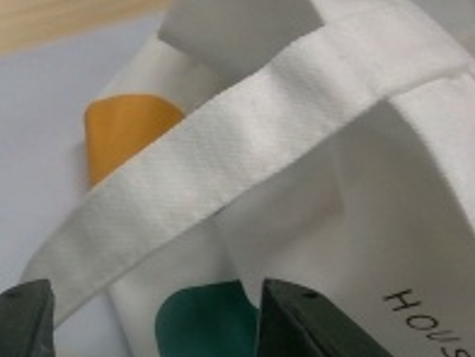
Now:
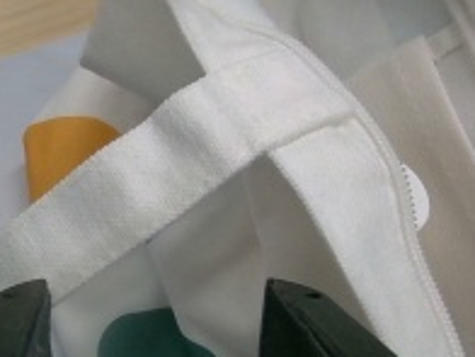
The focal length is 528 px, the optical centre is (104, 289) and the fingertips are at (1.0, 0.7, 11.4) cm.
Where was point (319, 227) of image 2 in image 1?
[441, 170]
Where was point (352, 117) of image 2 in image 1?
[465, 71]
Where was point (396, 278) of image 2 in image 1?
out of view
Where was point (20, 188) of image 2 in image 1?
[79, 166]
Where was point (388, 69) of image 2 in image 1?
[474, 43]
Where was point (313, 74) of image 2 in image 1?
[427, 28]
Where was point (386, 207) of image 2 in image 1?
out of view
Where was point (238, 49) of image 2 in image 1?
[353, 3]
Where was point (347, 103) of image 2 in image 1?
[462, 57]
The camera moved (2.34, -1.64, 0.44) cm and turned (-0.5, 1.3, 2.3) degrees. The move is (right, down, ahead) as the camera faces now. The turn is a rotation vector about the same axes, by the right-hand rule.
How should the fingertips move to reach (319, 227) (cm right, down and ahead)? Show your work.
Match in image 1: (441, 170)
Lens distortion: small
Without the rotation = (441, 170) rotated by (0.5, -1.3, -2.3) degrees = (420, 154)
Disparity in x = 420 − 319 = 101 px
Pixels from centre = 420 − 104 = 316 px
Depth = (focal length × move right − pixels from centre × move ahead) ÷ disparity = (528 × 2.34 − 316 × 0.44) ÷ 101 = (1235.52 − 139.04) ÷ 101 = 1096.48 ÷ 101 = 10.9 cm
Right of the camera = (x − centre x) × depth ÷ focal length = (319 − 104) × 10.9 ÷ 528 = 4.4 cm
Down from the camera = (y − centre y) × depth ÷ focal length = (227 − 289) × 10.9 ÷ 528 = -1.3 cm
From the fingertips = (right, down, depth) − fingertips = (4.4, -1.3, 10.9) − (1.0, 0.7, 11.4) = (3.4, -2.0, -0.5) cm
Between the fingers? no
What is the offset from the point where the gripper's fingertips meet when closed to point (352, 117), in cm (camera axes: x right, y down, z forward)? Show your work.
Match in image 1: (465, 71)
Lens distortion: small
Without the rotation = (465, 71) rotated by (0.5, -1.3, -2.3) degrees = (440, 55)
Disparity in x = 440 − 352 = 88 px
Pixels from centre = 440 − 104 = 336 px
Depth = (focal length × move right − pixels from centre × move ahead) ÷ disparity = (528 × 2.34 − 336 × 0.44) ÷ 88 = (1235.52 − 147.84) ÷ 88 = 1087.68 ÷ 88 = 12.4 cm
Right of the camera = (x − centre x) × depth ÷ focal length = (352 − 104) × 12.4 ÷ 528 = 5.8 cm
Down from the camera = (y − centre y) × depth ÷ focal length = (117 − 289) × 12.4 ÷ 528 = -4.0 cm
From the fingertips = (right, down, depth) − fingertips = (5.8, -4.0, 12.4) − (1.0, 0.7, 11.4) = (4.8, -4.7, 1.0) cm
Between the fingers? no
